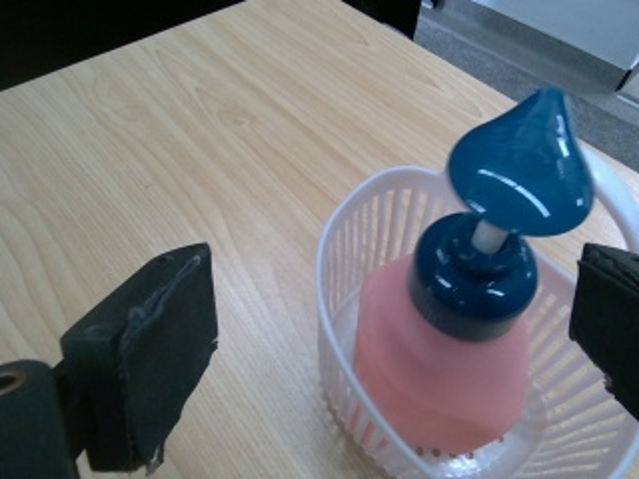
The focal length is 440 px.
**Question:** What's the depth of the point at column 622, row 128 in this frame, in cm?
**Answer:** ~125.3 cm.

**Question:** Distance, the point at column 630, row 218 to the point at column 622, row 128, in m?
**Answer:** ~1.438 m.

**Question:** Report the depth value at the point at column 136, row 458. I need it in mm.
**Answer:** ~67 mm.

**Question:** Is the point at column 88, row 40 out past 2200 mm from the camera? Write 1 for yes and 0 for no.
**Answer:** 0

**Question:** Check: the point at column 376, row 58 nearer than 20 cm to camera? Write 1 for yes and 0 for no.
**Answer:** 0

